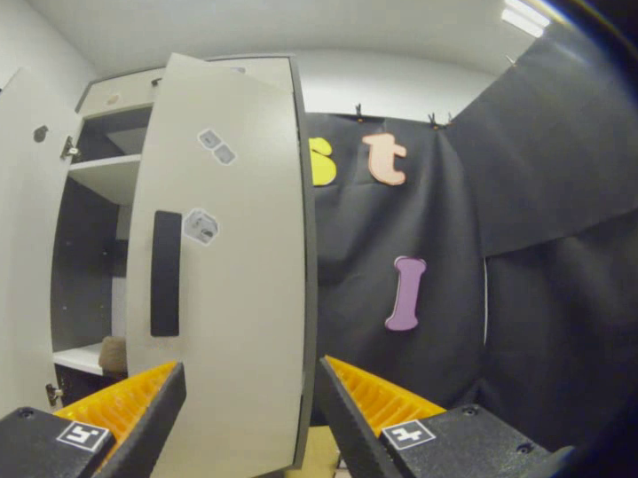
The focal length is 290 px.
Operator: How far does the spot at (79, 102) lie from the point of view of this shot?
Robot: 0.432m.
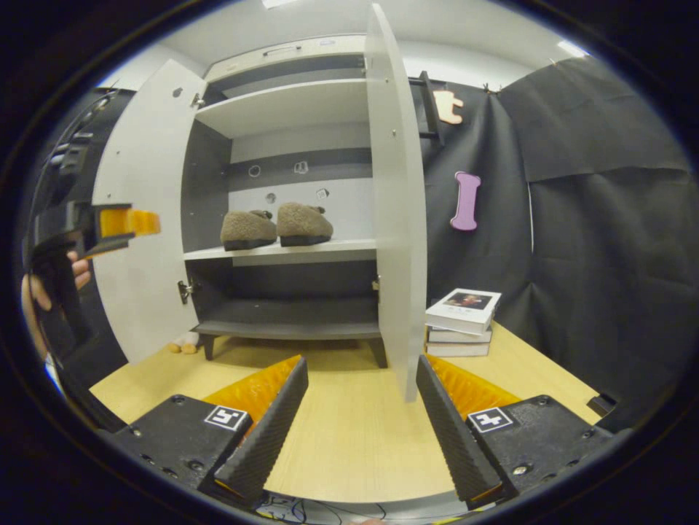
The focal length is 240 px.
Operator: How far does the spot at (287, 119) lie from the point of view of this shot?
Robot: 0.582m.
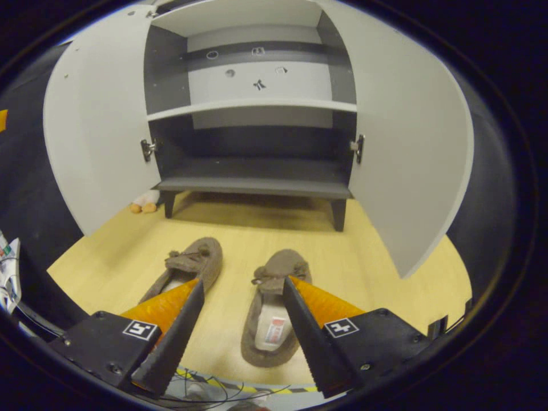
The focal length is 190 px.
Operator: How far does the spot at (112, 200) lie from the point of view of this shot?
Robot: 0.247m.
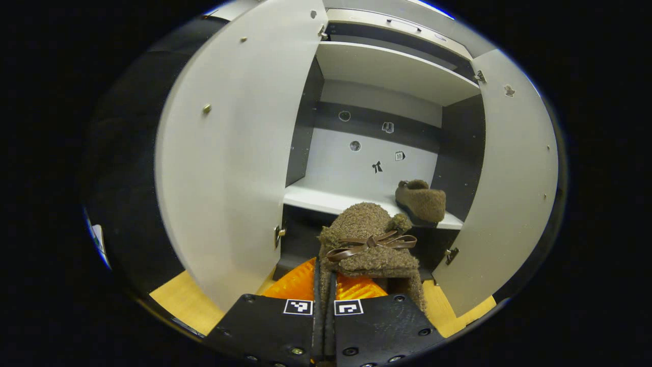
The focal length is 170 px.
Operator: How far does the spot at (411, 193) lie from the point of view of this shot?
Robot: 0.318m.
